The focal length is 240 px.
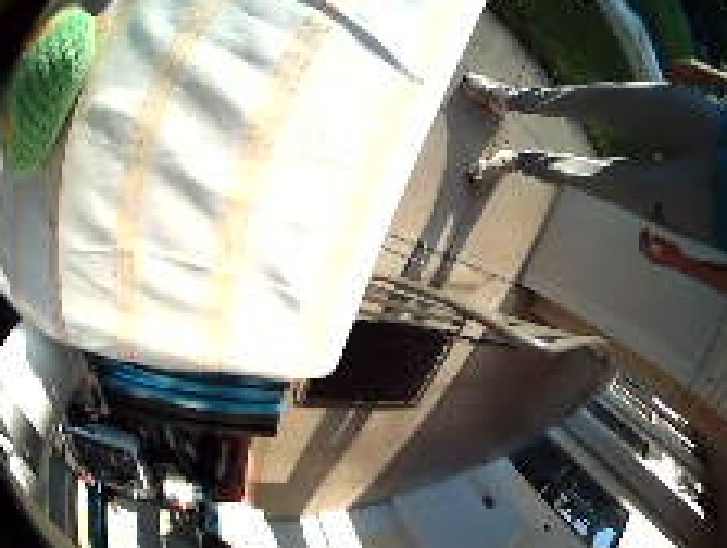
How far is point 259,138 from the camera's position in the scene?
4.40 inches

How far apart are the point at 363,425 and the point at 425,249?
119.2 cm

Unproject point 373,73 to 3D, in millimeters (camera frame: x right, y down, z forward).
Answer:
(2, -112, 113)

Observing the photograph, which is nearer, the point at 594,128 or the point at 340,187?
the point at 340,187

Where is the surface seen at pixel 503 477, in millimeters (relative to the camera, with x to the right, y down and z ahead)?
(2081, 3290, 2763)

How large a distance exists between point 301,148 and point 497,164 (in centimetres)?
110.6

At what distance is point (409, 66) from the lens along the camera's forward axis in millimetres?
117

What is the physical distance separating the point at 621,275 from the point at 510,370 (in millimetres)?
1303

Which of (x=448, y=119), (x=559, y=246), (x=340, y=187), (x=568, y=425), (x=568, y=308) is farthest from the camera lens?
(x=568, y=425)

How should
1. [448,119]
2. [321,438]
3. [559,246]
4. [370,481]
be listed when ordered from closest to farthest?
[448,119] < [559,246] < [321,438] < [370,481]

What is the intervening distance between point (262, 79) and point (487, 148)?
117.6cm

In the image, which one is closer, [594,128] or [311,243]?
[311,243]

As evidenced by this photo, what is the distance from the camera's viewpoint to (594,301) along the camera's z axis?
0.948m

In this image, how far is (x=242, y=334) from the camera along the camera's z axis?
5.85 inches

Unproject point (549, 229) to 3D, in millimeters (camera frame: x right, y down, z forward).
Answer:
(1161, -277, 1264)

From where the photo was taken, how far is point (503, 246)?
123.1 centimetres

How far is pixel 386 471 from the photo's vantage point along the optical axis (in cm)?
187.1

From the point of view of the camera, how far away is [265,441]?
1.261 m

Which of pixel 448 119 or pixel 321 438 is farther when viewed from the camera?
pixel 321 438

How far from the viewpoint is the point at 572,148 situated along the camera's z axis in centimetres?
114.8

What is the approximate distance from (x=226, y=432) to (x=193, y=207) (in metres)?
0.280

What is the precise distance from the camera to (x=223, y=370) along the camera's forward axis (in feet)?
0.504

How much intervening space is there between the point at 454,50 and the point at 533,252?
159.4 cm
